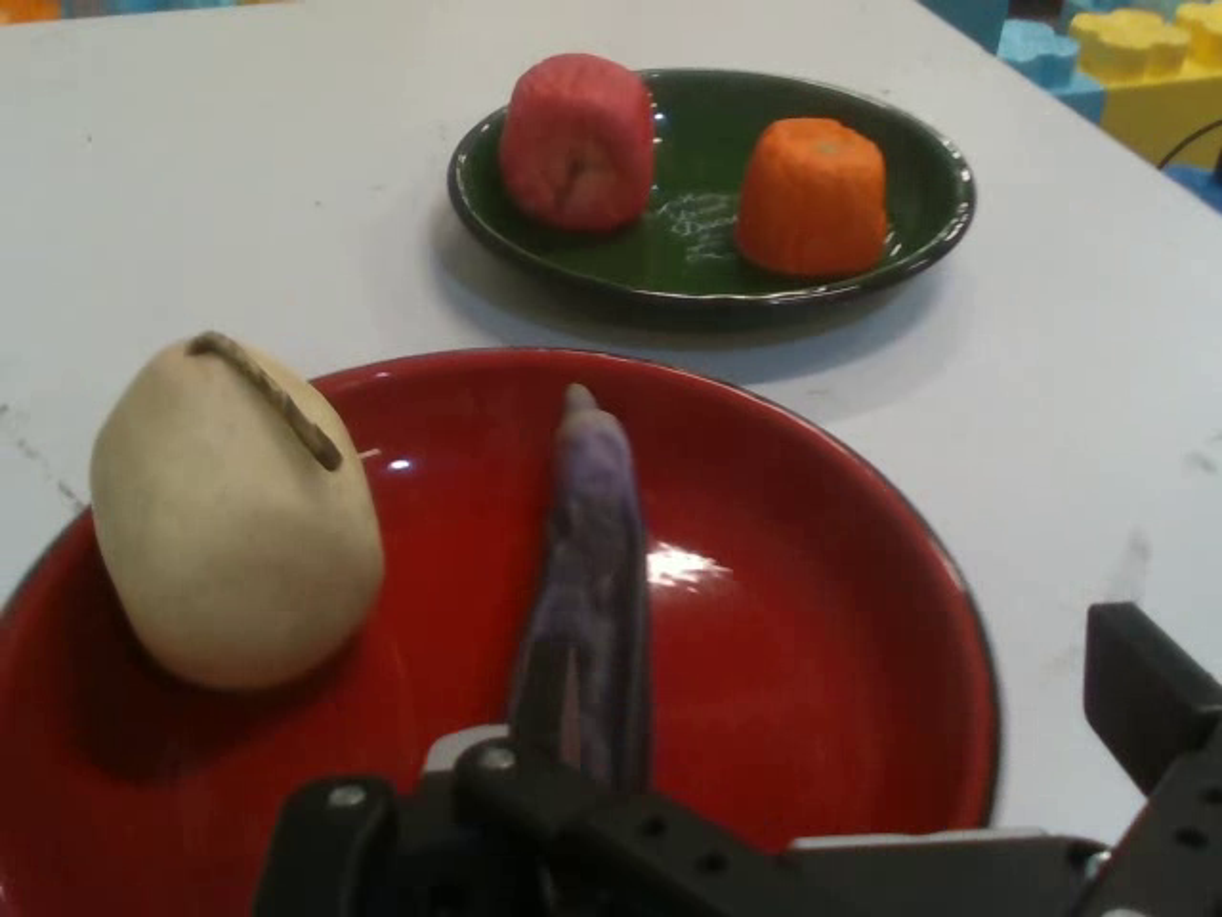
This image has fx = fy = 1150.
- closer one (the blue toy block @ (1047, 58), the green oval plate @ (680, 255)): green oval plate
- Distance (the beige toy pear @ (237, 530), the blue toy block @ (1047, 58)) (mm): 1236
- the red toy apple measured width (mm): 64
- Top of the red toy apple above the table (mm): 64
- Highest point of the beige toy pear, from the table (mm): 89
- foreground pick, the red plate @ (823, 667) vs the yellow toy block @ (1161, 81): red plate
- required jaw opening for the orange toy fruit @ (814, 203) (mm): 57
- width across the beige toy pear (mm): 63
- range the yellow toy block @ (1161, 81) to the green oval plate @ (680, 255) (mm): 1080
